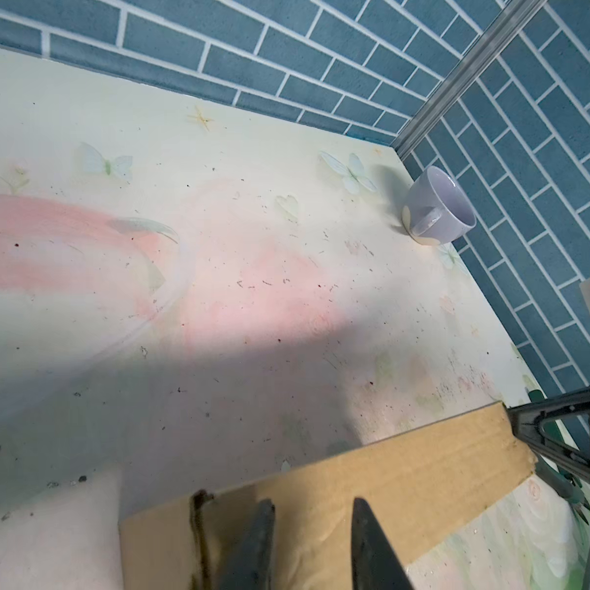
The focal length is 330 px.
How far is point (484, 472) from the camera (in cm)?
17.9
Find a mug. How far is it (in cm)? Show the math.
Pixel: (437, 216)
Edges: (414, 183), (456, 238)
Size in pixels = sqrt((456 - 414)^2 + (238 - 183)^2) = 69 px
Actual size: about 10.7 cm
Distance = focal length * actual size / size in pixels = 330 * 10.7 / 69 = 51.2 cm
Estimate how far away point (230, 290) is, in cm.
31.1
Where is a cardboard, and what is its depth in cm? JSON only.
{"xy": [431, 476], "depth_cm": 15.3}
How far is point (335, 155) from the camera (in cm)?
54.5
